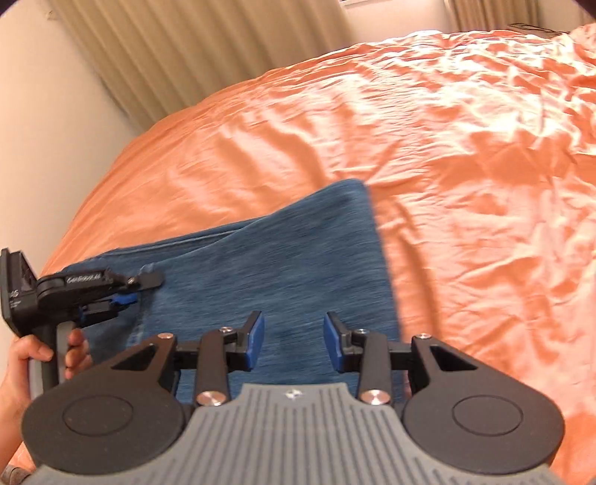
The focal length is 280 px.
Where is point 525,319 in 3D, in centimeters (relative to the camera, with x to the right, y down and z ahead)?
(15.9, 4.7, 14.0)

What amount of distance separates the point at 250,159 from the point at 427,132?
246 mm

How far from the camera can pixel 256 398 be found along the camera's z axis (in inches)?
2.23

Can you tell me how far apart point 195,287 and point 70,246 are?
0.493m

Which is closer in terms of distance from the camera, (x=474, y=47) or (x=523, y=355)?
(x=523, y=355)

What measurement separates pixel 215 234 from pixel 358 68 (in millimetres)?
467

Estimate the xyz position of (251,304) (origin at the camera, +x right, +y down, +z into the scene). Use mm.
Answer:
(-38, 45, 234)

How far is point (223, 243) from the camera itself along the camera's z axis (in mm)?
295

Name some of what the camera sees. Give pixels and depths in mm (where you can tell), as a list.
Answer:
- jeans (298, 254): 248 mm
- pale wall (45, 112)
- rumpled orange bedcover (466, 187): 224 mm

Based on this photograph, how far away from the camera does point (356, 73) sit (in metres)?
0.476

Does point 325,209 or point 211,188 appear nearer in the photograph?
point 325,209

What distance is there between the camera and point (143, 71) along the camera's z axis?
3.845ft

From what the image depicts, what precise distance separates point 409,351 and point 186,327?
0.217 meters

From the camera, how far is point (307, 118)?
0.408 metres

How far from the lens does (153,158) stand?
1.993 ft

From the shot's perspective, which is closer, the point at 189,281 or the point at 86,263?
the point at 189,281

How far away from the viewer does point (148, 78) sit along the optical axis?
1.210m

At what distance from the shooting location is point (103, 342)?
275 mm
